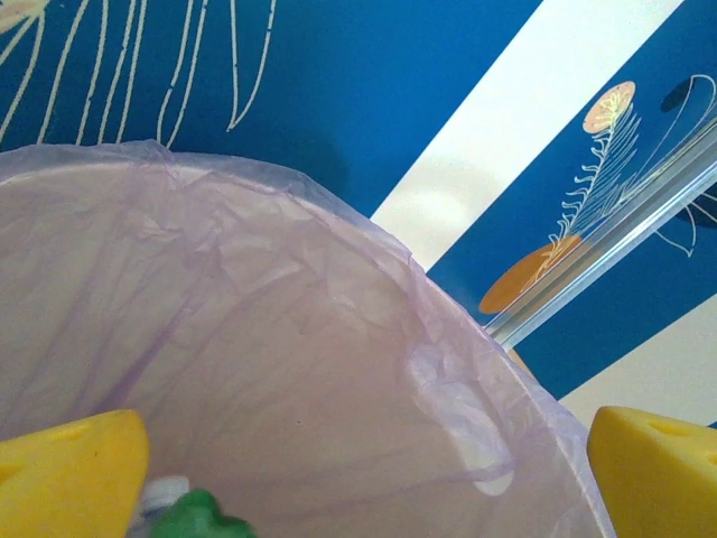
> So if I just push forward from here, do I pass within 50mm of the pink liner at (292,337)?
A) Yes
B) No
B) No
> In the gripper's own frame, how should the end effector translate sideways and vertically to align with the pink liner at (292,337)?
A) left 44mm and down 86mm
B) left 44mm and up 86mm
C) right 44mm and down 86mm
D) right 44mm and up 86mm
A) left 44mm and down 86mm
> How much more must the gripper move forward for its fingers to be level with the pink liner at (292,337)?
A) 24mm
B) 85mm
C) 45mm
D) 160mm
D) 160mm
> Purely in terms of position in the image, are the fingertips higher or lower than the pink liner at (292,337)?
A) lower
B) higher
A) lower
